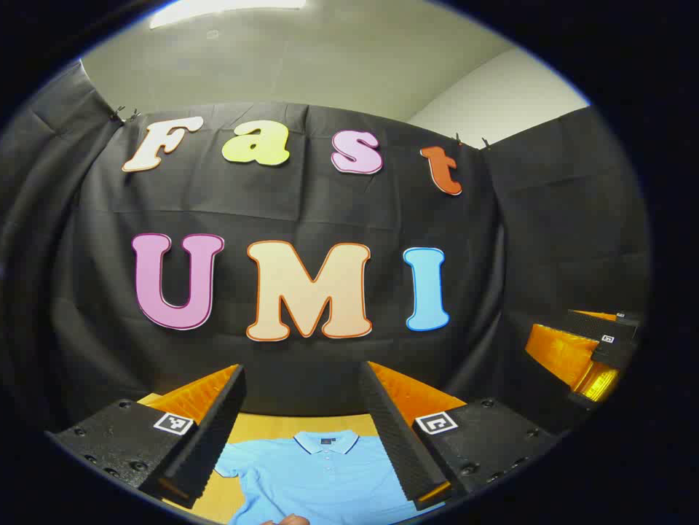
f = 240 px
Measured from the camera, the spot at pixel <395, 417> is 80 millimetres away.
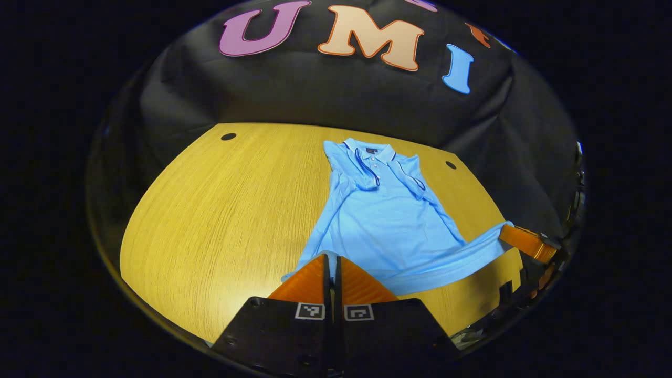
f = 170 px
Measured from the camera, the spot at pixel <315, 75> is 412 millimetres away.
